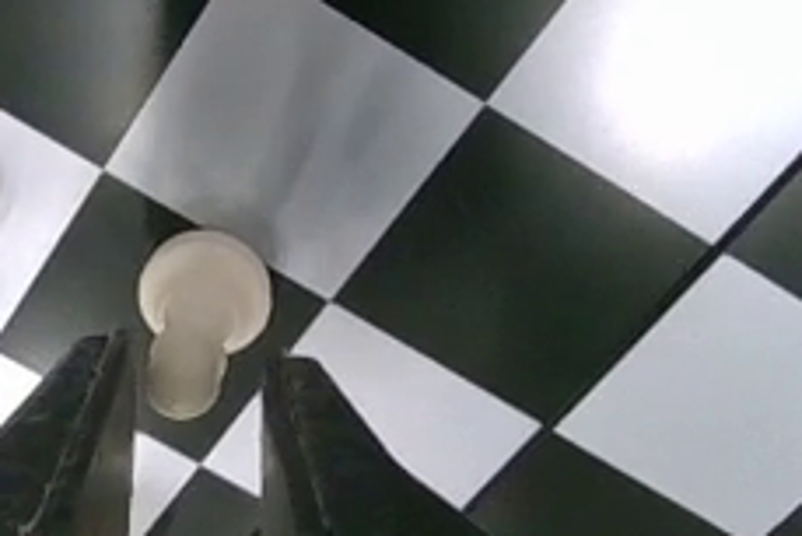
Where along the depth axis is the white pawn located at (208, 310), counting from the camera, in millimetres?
roughly 158 millimetres

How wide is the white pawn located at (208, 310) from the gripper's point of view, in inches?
roughly 0.6 inches

